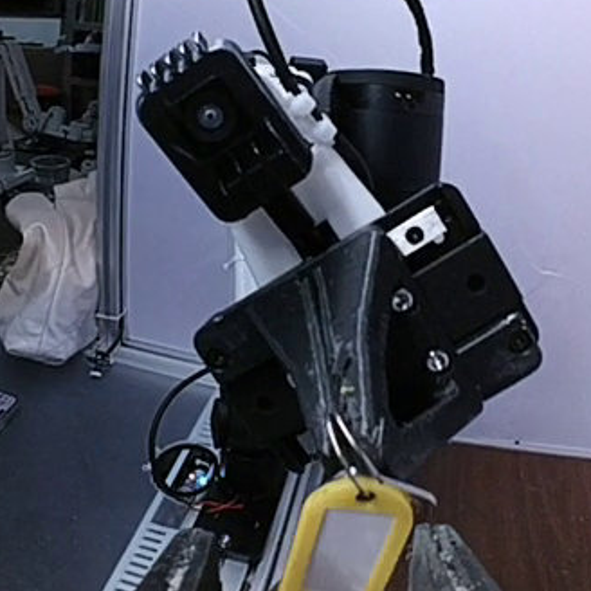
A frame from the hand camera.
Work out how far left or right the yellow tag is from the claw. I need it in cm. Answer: Estimate: 0.7 cm right.
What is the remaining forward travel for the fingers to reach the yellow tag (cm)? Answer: 1.1 cm in the pointing direction.
